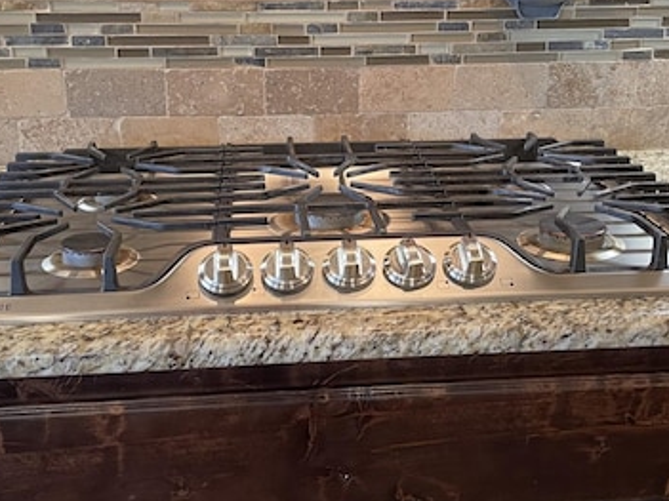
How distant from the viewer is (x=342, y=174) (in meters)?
1.28

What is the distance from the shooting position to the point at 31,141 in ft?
4.70

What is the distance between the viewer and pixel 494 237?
1.05 meters

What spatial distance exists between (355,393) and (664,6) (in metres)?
0.91

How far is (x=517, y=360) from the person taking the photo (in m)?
0.94

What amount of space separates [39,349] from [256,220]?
323mm

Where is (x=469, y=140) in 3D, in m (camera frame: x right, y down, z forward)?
(0.22, -0.18, 1.48)

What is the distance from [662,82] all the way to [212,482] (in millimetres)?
1008

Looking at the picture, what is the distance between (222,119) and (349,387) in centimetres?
65

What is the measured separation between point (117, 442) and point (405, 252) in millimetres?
357

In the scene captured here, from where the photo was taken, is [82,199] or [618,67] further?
[618,67]

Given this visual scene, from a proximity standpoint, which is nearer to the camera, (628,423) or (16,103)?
(628,423)

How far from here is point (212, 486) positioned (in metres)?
0.95

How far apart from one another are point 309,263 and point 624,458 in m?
0.40

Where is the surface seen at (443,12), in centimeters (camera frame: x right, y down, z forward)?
(17, -38, 142)

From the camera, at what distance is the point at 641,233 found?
110 centimetres

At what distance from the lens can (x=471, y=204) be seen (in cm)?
115

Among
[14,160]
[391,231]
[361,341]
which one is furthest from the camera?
[14,160]

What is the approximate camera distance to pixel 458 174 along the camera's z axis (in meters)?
1.27

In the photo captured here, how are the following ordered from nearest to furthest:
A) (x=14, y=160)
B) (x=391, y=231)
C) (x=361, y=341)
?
(x=361, y=341)
(x=391, y=231)
(x=14, y=160)

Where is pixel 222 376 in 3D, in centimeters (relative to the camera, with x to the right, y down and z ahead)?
(-11, 13, 92)

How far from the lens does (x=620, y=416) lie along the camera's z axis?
97cm

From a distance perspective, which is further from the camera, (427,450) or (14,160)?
(14,160)
